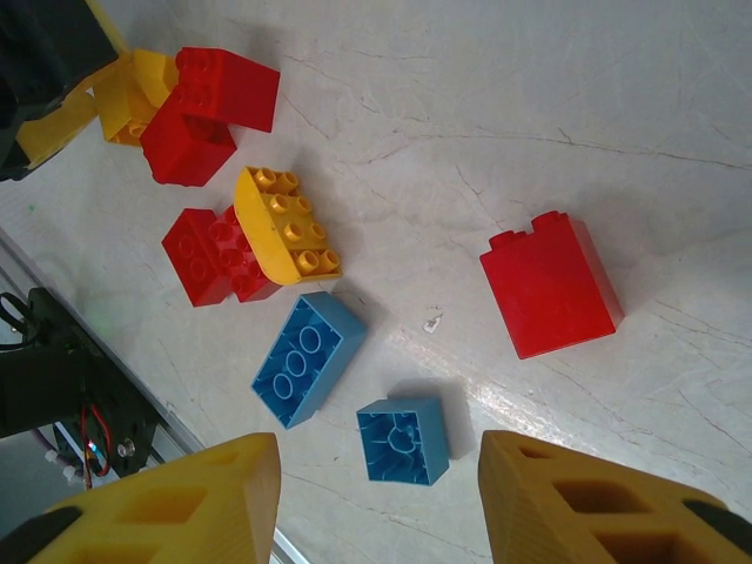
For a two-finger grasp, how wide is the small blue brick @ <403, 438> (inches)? Maybe 1.5 inches.
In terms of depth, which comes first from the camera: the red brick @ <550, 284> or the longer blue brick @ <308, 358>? The closer one is the red brick.
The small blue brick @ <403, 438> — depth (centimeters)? That's 20.8 centimeters.
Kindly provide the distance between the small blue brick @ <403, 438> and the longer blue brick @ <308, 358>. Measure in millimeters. Roughly 58 millimeters.
